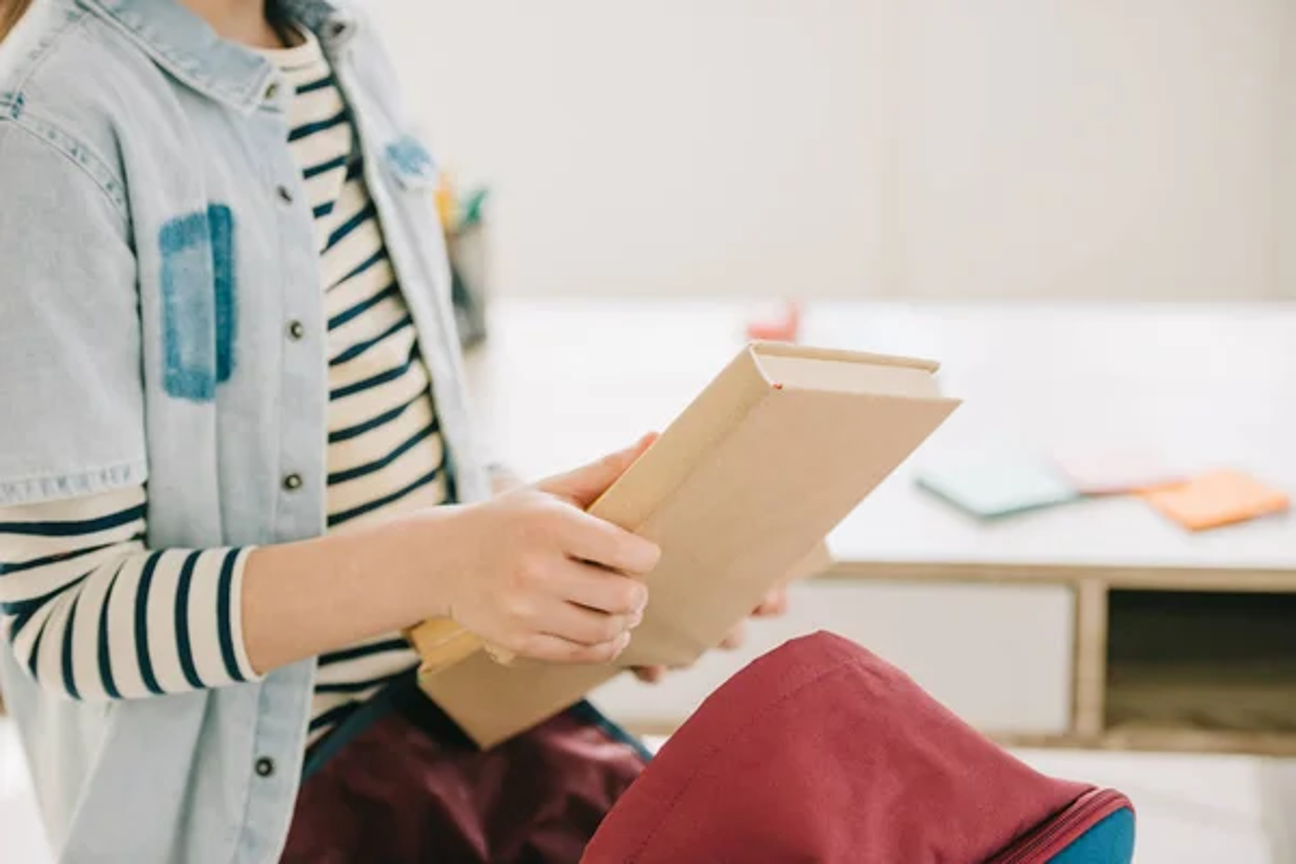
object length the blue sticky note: 9.6 cm
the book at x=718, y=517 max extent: 22.9 cm
